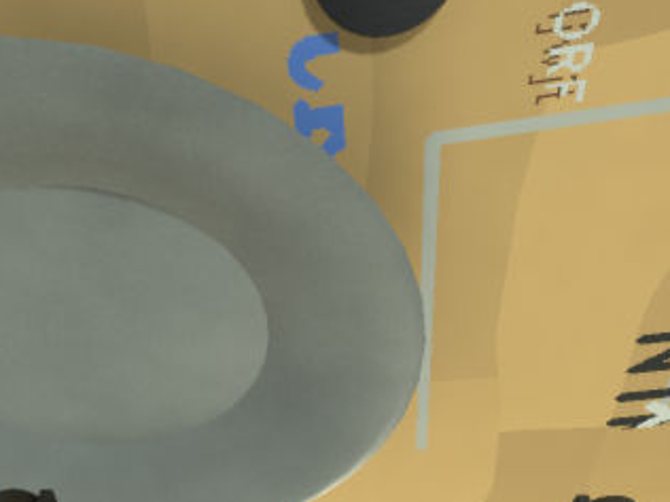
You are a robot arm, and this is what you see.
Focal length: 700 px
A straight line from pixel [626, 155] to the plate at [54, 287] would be 4.5 in long.
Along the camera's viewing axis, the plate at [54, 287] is 5.5 in out.
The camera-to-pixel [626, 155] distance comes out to 5.5 in.
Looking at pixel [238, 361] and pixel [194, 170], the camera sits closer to pixel [194, 170].
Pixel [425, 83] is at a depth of 5.0 in.
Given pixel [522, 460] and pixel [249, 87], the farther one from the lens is pixel [522, 460].
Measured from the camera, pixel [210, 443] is 6.8 in away.
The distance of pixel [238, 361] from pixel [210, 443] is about 1.2 in.
